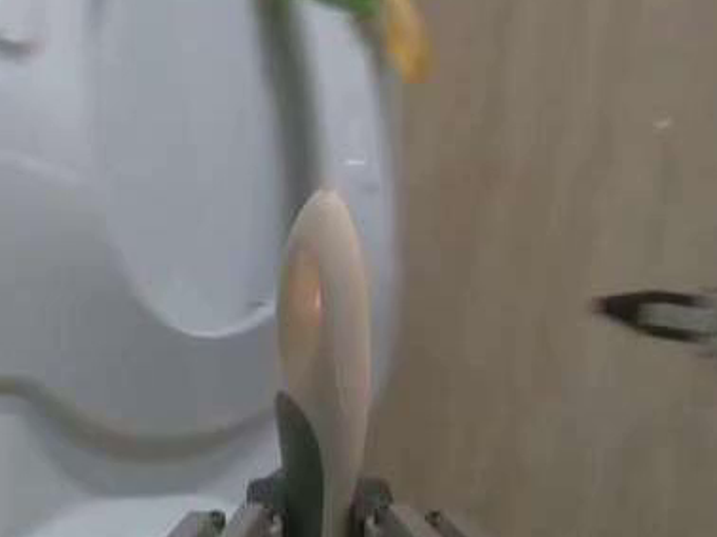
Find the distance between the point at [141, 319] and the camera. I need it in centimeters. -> 39.2 cm, roughly.
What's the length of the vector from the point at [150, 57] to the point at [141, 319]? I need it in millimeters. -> Estimated: 164 mm.
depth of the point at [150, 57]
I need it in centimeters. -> Close to 46.6 cm.
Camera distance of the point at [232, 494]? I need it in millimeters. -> The camera is 508 mm from the point at [232, 494].
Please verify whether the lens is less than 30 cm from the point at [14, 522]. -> Nope
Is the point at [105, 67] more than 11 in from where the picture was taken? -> Yep
